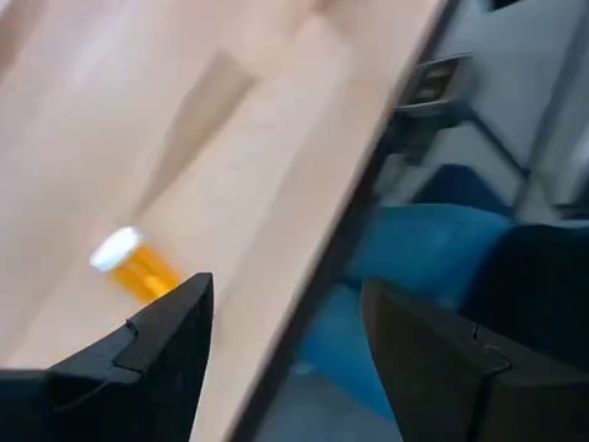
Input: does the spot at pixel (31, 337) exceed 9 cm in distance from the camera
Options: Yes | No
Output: Yes
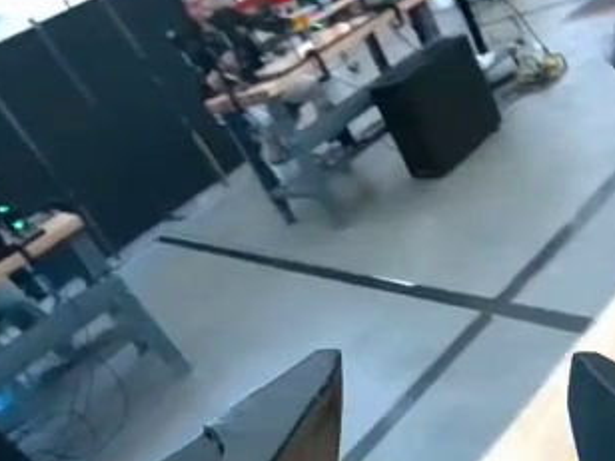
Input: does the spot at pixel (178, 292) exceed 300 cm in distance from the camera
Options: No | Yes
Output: Yes
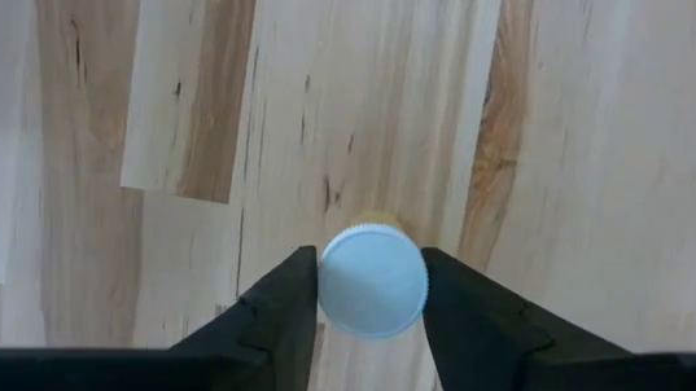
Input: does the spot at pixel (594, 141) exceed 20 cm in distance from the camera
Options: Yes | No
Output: No
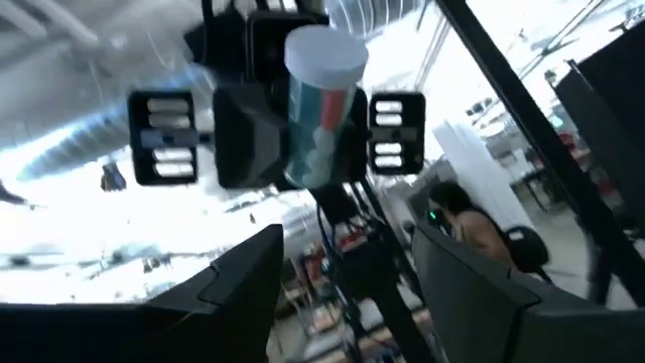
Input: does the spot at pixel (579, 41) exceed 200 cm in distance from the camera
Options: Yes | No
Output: Yes
